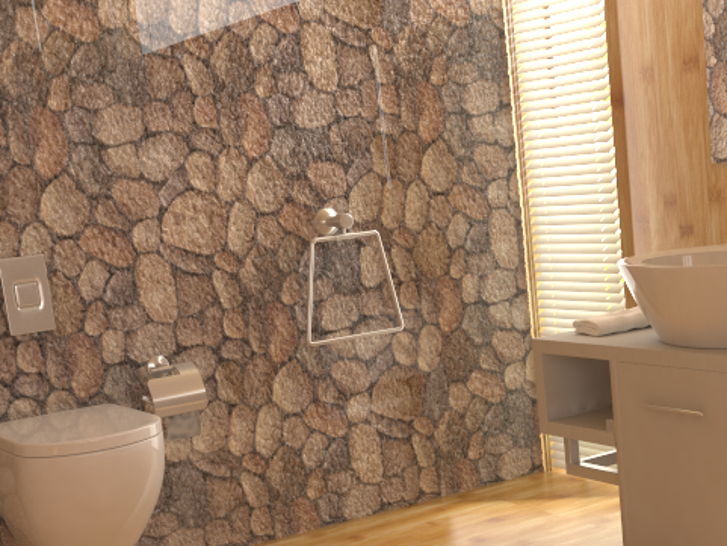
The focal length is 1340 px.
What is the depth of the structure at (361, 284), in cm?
397.5
